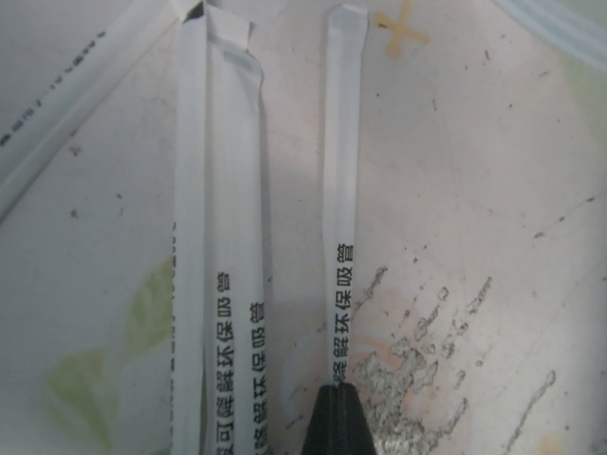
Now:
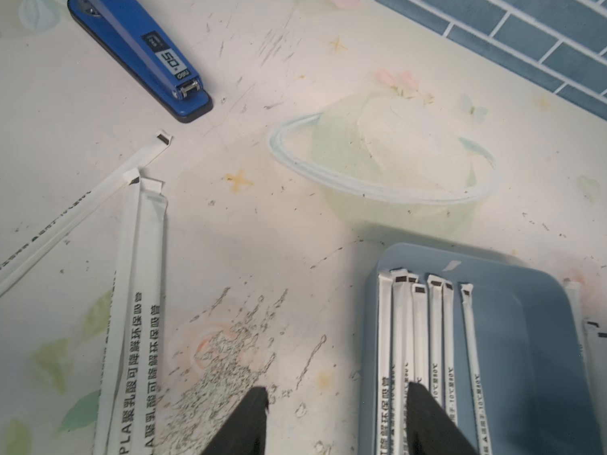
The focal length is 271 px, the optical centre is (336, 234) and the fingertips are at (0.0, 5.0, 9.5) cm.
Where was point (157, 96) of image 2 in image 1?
out of view
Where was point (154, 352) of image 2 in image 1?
[261, 397]
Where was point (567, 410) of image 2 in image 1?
out of view
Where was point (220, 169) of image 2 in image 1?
[362, 1]
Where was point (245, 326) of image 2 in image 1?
[415, 347]
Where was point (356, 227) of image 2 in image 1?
out of view
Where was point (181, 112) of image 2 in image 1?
out of view
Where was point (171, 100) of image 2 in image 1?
out of view
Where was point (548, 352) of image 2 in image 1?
out of view
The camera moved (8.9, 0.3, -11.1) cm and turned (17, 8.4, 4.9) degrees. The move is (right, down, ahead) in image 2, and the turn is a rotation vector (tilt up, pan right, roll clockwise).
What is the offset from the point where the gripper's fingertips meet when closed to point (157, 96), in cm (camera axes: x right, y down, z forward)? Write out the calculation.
In image 1: out of view, so can't triangulate
Depth by eye ≈ 23.8 cm
Right of the camera ≈ -15.7 cm
Down from the camera ≈ -11.4 cm
Offset = (right, down, depth) - fingertips = (-15.7, -11.4, 23.8) - (0.0, 5.0, 9.5) = (-15.7, -16.4, 14.3) cm
Would closing now pinch that exact spot? no
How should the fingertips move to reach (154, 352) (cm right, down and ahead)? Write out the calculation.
In image 1: (261, 397)
Lens distortion: small
Without the rotation = (261, 397) rotated by (-17, -8.4, -4.9) degrees = (210, 563)
Shift in y = 563 - 352 = 211 px
Pixels from centre = 563 - 234 = 329 px
Depth = (focal length · move down - pixels from centre · move ahead) / shift = (271 · 0.3 - 329 · (-11.1)) / 211 = (81.3 - (-3651.9)) / 211 = 3733.2 / 211 = 17.7 cm
Right of the camera ≈ -11.9 cm
Down from the camera ≈ 7.2 cm
Offset = (right, down, depth) - fingertips = (-11.9, 7.2, 17.7) - (0.0, 5.0, 9.5) = (-11.9, 2.2, 8.2) cm
Would closing now pinch that exact spot? no
